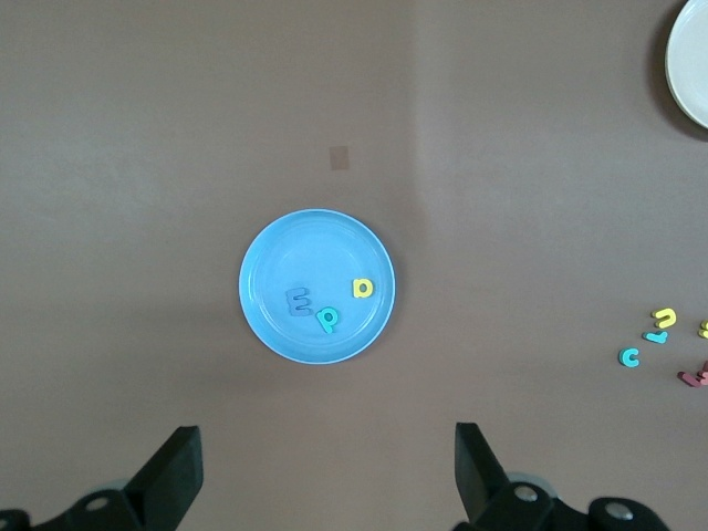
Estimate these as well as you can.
To line up with the blue plate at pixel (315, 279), the gripper must shift left.
In the pointing direction, the distance still to close between the jaws and the blue plate is 39.6 cm.
